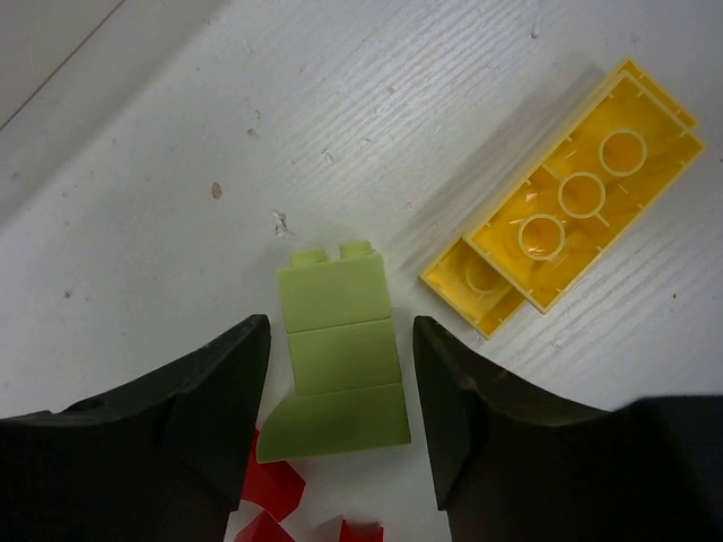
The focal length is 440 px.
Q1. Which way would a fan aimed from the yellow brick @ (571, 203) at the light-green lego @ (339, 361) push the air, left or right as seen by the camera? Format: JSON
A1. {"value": "left"}

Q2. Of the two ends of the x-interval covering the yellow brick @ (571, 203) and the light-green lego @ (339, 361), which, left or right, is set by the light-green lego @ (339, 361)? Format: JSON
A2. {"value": "left"}

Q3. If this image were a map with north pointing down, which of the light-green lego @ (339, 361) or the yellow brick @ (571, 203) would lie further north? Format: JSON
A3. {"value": "the light-green lego"}

